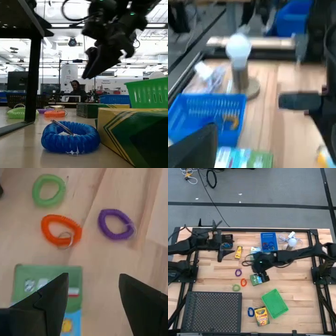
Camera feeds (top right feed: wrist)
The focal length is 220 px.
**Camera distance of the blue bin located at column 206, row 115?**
48.7 centimeters

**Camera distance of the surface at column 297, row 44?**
74.0 centimeters

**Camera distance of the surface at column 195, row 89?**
58.1 centimeters

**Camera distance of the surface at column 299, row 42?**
74.6 centimeters

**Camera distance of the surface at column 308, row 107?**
23.7 centimeters

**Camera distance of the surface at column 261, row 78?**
61.9 centimeters

